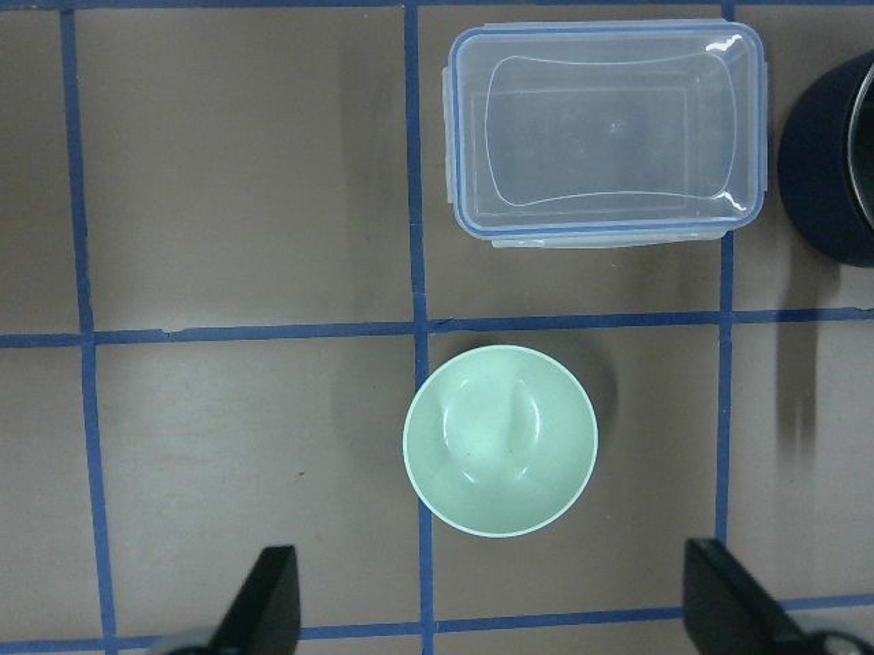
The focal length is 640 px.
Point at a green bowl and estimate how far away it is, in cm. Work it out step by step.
Position in the image: (499, 429)
Edges: (403, 441), (597, 441)
Apparent span = 597 − 403 = 194 px
Actual span ≈ 13.2 cm
Depth = focal length × actual span / apparent span = 640 × 13.2 / 194 = 43.5 cm
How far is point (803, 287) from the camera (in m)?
0.492
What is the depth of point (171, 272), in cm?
46.2
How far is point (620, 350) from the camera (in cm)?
48.8
